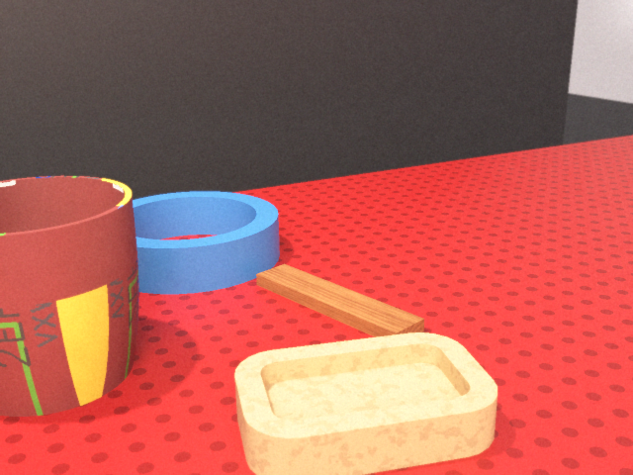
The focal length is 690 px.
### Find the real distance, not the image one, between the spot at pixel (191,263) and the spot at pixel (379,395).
135 mm

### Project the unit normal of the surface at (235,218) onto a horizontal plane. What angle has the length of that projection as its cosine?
0°

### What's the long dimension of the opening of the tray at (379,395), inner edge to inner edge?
66 mm

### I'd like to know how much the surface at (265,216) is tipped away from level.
0°

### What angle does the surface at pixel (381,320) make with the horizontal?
1°

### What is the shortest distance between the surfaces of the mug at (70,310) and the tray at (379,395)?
46 mm

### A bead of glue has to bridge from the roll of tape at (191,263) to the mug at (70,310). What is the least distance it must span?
9 mm

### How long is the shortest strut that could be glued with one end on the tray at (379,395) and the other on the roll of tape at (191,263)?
98 mm

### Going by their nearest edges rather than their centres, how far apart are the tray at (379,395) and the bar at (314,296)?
21 mm

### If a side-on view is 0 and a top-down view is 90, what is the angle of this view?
20°

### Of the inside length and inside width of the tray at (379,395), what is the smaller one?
36 mm

